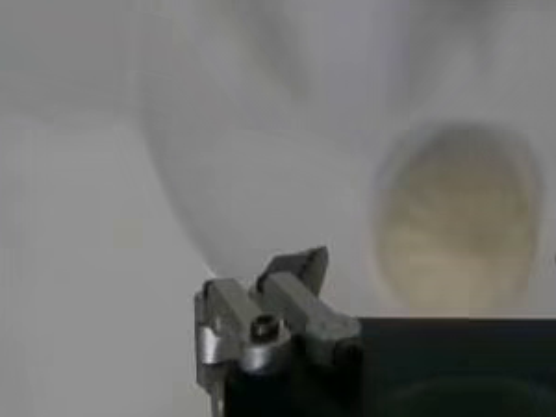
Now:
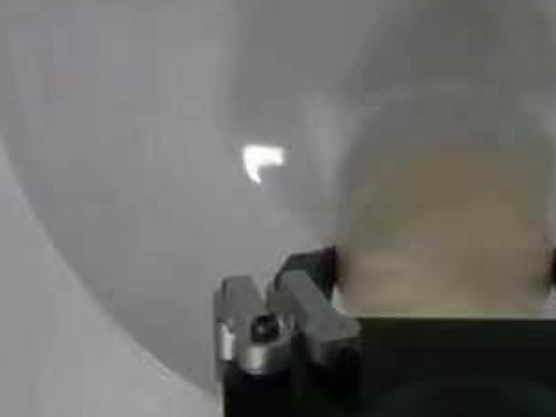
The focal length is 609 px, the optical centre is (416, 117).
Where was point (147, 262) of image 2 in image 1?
[227, 234]
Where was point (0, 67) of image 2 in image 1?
[135, 78]
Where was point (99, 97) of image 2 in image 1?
[203, 105]
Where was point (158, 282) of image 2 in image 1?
[235, 250]
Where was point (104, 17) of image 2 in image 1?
[214, 45]
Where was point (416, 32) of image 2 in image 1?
[443, 70]
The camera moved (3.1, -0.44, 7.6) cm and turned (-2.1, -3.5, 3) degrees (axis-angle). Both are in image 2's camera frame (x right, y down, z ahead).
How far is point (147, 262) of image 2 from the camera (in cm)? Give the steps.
Same point in image 1: (227, 234)
Lens distortion: small
With the camera's turn undone = (227, 234) rotated by (2.1, 3.5, -3) degrees = (274, 218)
Disparity in x = 274 - 147 = 127 px
Pixels from centre = 274 - 416 = -142 px
Depth = (focal length × move right - pixels from centre × move ahead) / disparity = (609 × 3.1 - (-142) × 7.6) / 127 = (1887.9 - (-1079.2)) / 127 = 2967.1 / 127 = 23.4 cm
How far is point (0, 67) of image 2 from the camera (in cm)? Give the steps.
Same point in image 1: (135, 78)
Lens distortion: small
With the camera's turn undone = (135, 78) rotated by (2.1, 3.5, -3) degrees = (176, 70)
Disparity in x = 176 - 0 = 176 px
Pixels from centre = 176 - 416 = -240 px
Depth = (focal length × move right - pixels from centre × move ahead) / disparity = (609 × 3.1 - (-240) × 7.6) / 176 = (1887.9 - (-1824)) / 176 = 3711.9 / 176 = 21.1 cm
